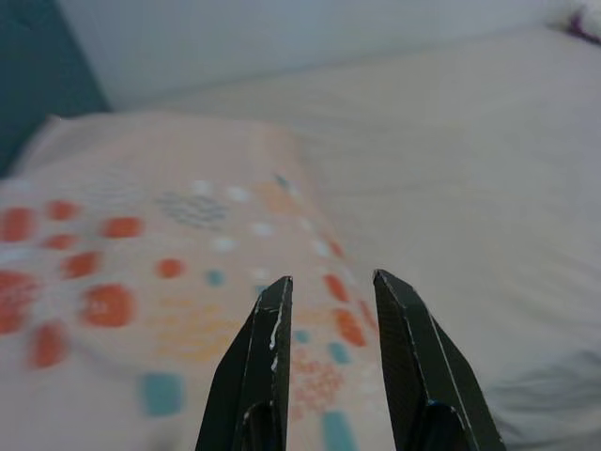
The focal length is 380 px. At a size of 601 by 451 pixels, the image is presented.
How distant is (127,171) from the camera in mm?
383

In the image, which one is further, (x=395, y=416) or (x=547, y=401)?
(x=547, y=401)

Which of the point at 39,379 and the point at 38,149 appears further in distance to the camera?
the point at 38,149

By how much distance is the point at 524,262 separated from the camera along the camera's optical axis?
0.49 m

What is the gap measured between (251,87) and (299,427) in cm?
83.1

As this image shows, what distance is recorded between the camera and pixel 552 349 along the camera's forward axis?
41.0 centimetres

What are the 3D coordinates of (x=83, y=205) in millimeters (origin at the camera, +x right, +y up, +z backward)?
(-198, 19, -340)

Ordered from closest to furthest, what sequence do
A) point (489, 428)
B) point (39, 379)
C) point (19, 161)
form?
point (489, 428) → point (39, 379) → point (19, 161)

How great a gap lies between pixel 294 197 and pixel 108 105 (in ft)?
2.21

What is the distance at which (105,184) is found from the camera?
0.36m

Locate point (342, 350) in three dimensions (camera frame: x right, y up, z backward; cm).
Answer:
(2.9, -9.8, -30.3)

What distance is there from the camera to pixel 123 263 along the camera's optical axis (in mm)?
295

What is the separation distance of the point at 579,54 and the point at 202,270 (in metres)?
1.09

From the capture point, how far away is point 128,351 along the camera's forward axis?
9.73 inches

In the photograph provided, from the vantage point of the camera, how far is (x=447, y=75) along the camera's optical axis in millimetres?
913

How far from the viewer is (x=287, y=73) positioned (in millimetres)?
967

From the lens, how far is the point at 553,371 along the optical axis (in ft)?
1.33

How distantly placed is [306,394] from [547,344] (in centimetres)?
30.0

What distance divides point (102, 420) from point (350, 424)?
0.513 feet

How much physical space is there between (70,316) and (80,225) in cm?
9.7

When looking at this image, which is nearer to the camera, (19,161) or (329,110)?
(19,161)

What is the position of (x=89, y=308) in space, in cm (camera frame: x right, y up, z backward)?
(-14.7, -5.6, -26.1)

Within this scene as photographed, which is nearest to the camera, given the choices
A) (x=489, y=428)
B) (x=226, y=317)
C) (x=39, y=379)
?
(x=489, y=428)
